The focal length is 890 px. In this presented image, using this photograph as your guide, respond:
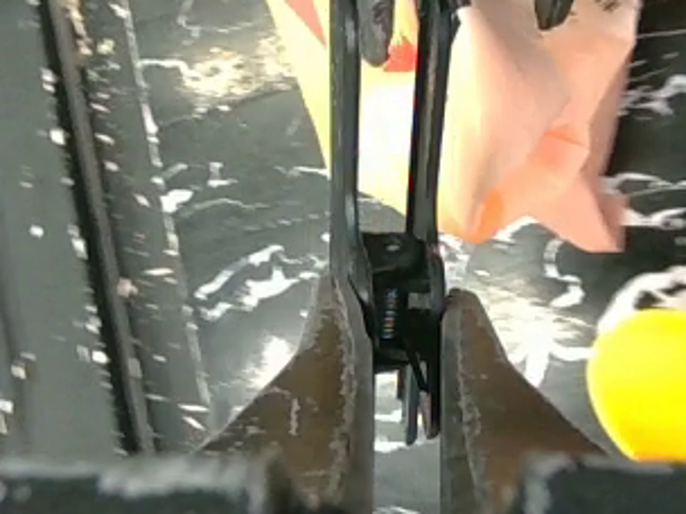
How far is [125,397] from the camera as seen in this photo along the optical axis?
0.403m

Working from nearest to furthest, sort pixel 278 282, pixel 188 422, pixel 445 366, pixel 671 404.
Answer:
pixel 445 366 → pixel 671 404 → pixel 278 282 → pixel 188 422

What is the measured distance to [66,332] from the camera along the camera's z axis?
0.403m

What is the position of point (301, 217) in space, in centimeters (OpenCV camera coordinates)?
(-1.6, -1.6, 36.4)

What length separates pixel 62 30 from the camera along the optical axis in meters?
0.414

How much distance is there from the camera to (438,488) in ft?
1.132

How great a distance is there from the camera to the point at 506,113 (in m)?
0.184

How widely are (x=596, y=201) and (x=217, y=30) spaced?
6.89 inches

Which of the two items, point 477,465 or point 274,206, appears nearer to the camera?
point 477,465

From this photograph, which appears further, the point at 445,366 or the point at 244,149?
the point at 244,149

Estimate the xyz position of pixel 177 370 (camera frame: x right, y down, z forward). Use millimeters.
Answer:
(-72, 50, 403)

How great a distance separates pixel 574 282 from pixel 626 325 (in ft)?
0.186

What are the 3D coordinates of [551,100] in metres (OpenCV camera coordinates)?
(0.047, -0.036, 0.196)

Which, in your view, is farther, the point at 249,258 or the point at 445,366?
the point at 249,258

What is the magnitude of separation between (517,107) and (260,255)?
0.658 ft

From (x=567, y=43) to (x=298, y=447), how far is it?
0.578 ft

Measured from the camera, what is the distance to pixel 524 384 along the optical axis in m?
0.099

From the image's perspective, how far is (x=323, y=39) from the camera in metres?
0.306

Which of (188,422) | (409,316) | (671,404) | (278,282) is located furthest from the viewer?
(188,422)

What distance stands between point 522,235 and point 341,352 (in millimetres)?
228

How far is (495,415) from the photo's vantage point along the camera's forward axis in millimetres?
91

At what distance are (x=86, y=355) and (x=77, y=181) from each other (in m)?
0.077

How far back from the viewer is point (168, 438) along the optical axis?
0.406 meters
